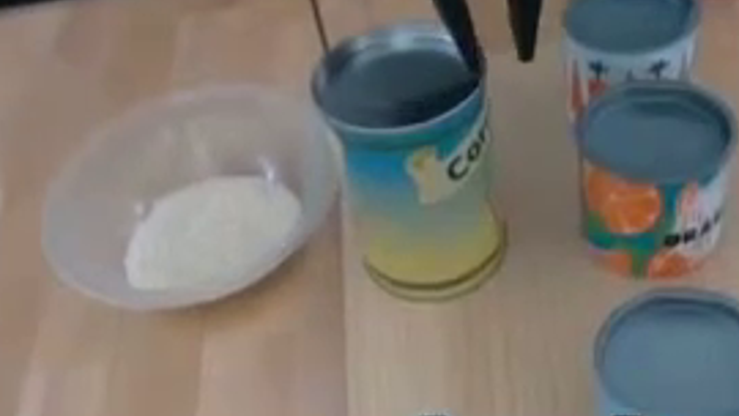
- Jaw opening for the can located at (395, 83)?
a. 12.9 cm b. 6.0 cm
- b.
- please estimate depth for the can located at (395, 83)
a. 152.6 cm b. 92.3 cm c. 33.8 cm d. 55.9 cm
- c.
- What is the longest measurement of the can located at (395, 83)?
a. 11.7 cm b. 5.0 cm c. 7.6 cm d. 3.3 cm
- a.
